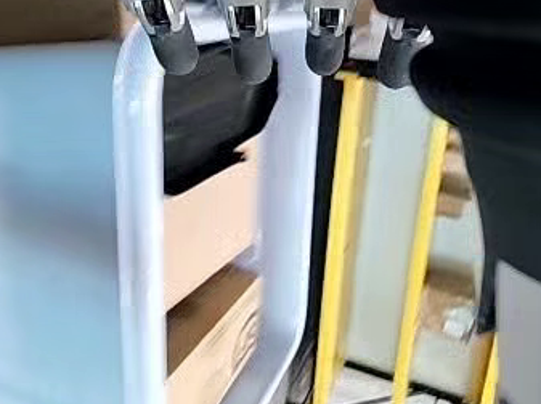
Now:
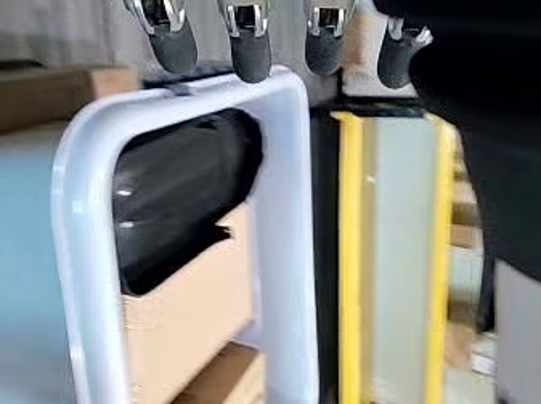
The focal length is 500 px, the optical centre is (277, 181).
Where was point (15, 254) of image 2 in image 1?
[67, 142]
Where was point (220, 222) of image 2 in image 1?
[237, 148]
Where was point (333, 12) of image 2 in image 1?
on the gripper
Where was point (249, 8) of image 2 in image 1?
on the gripper
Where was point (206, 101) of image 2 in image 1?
hidden
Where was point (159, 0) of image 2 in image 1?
on the gripper
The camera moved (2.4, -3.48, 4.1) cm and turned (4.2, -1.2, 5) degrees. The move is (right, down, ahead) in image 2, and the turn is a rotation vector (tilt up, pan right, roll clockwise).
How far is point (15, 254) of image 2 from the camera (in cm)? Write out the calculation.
In image 1: (67, 142)
Lens distortion: small
With the camera's turn undone = (67, 142) rotated by (-4.2, 1.2, -5) degrees = (79, 197)
Parallax in x = 79 − 15 = 64 px
Pixels from centre = 79 − 277 = -198 px
Depth = (focal length × move right − pixels from centre × move ahead) ÷ parallax = (500 × 2.4 − (-198) × 4.1) ÷ 64 = (1200 − (-811.8)) ÷ 64 = 2011.8 ÷ 64 = 31.4 cm
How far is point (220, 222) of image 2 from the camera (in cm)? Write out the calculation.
In image 1: (237, 148)
Lens distortion: small
With the camera's turn undone = (237, 148) rotated by (-4.2, 1.2, -5) degrees = (246, 188)
Parallax in y = 188 − 222 = -34 px
Pixels from centre = 188 − 181 = 7 px
Depth = (focal length × move down − pixels from centre × move ahead) ÷ parallax = (500 × (-3.48) − 7 × 4.1) ÷ (-34) = (-1740 − 28.7) ÷ (-34) = -1768.7 ÷ (-34) = 52.0 cm
